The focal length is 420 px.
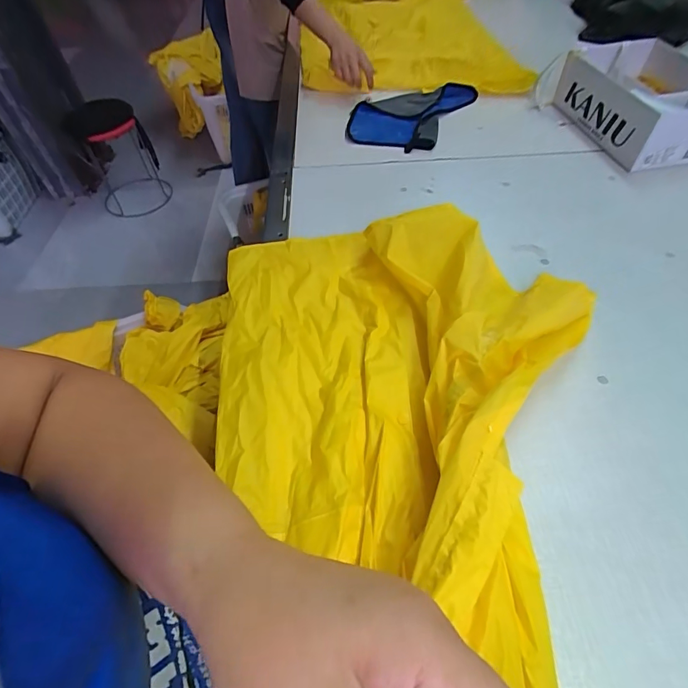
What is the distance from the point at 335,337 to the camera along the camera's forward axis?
0.646 metres

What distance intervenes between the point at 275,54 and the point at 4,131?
1579 millimetres

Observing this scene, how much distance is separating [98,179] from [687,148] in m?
2.606

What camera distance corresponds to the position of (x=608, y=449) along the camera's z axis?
20.83 inches

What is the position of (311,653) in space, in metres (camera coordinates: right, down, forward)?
(-0.009, 0.091, 0.123)

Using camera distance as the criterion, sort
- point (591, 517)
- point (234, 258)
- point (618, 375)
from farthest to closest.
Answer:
point (234, 258) > point (618, 375) > point (591, 517)

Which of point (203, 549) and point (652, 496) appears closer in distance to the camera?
point (203, 549)

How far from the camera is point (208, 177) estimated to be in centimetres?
261.1

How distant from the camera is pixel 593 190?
90.1 centimetres

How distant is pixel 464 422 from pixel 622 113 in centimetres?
96.9

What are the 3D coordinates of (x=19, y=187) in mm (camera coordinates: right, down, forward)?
(-1689, -816, 2194)

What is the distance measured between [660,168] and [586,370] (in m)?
0.670

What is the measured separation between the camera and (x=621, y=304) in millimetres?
715

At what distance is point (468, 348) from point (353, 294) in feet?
0.777

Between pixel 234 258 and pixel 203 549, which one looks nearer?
pixel 203 549

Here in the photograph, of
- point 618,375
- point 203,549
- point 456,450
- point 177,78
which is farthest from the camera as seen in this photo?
point 177,78

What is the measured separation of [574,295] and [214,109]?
7.712 feet

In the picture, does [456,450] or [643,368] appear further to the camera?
[643,368]

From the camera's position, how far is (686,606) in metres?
0.430

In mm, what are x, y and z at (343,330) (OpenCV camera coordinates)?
(-1, -20, 656)

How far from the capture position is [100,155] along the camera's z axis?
218.7 cm

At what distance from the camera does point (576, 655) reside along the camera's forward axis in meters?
0.407

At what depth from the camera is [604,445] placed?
0.533 metres
